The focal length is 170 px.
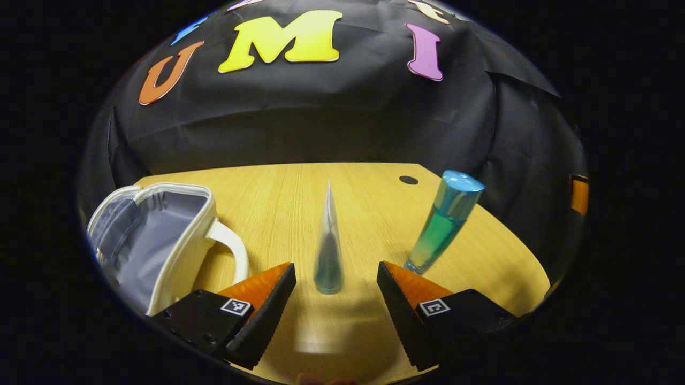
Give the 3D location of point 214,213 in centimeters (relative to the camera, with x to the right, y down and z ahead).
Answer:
(-16.1, 2.7, 17.0)

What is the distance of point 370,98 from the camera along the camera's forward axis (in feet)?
1.315

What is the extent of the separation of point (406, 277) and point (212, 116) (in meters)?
0.572

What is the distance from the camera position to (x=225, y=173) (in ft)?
1.305

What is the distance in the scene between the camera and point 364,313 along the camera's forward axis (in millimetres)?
133

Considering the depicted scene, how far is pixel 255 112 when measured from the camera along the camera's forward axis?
36.1 centimetres

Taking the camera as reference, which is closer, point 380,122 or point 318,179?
point 318,179

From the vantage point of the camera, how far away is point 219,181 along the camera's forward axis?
1.174 ft

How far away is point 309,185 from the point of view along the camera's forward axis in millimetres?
369

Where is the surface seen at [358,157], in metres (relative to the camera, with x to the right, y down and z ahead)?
(0.053, -0.130, 0.511)

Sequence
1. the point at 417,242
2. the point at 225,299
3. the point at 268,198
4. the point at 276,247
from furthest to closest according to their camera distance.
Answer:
the point at 268,198 → the point at 276,247 → the point at 417,242 → the point at 225,299

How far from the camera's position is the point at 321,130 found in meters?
0.436

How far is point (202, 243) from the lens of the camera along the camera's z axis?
0.135 meters

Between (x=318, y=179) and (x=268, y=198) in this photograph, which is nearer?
(x=268, y=198)

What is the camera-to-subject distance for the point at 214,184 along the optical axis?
342mm

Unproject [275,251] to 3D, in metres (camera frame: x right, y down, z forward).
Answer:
(-0.087, 0.084, 0.200)

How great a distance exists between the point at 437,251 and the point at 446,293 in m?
0.073

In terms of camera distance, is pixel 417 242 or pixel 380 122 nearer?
pixel 417 242

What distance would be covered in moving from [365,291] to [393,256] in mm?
70

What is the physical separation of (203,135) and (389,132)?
573 millimetres

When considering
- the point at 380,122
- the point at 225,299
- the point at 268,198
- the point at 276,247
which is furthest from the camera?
the point at 380,122

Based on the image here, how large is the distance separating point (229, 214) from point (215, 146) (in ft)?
0.967

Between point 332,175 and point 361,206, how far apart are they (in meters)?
0.151
